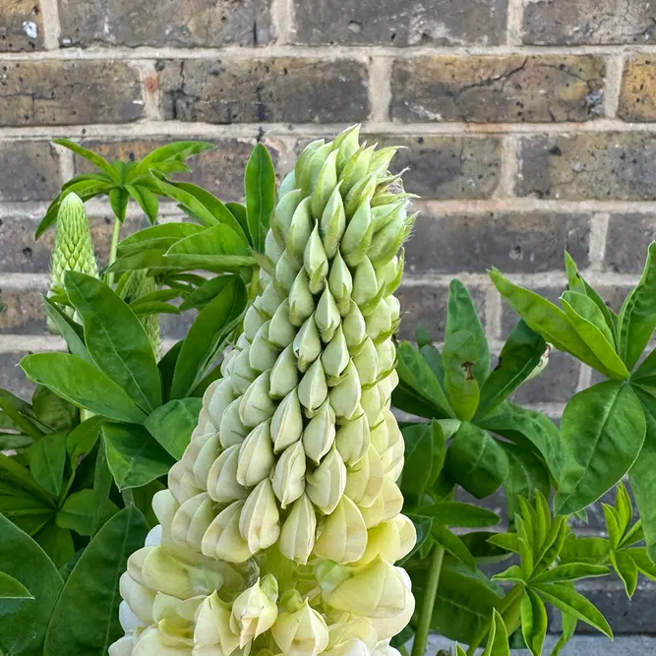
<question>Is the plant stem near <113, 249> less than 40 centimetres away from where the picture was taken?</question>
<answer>No</answer>
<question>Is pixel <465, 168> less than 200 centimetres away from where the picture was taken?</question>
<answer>Yes</answer>
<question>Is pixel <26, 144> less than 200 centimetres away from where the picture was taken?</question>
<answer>Yes</answer>
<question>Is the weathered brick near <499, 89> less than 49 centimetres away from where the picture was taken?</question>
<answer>No</answer>
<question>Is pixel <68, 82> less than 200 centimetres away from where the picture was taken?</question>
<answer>Yes</answer>
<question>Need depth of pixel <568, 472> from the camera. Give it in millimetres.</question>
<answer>576 millimetres</answer>
